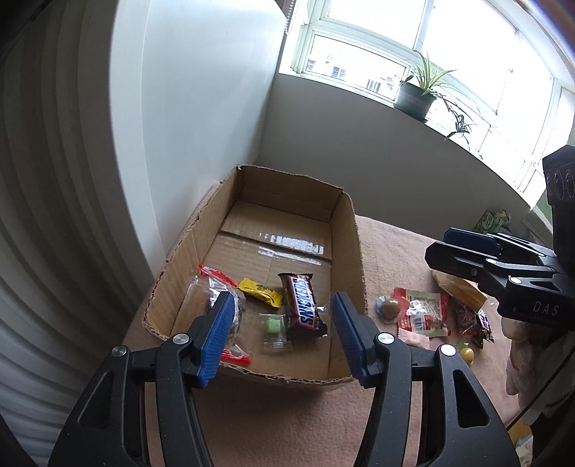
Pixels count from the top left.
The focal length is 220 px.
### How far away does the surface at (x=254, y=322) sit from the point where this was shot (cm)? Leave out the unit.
20.6

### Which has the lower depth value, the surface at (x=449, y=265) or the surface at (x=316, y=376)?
surface at (x=449, y=265)

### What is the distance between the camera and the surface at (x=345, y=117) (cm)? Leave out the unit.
64.7

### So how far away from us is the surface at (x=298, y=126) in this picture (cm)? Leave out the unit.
69.6

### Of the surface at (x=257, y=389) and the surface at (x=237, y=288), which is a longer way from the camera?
surface at (x=237, y=288)

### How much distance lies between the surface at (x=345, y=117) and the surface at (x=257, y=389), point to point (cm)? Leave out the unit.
76.6

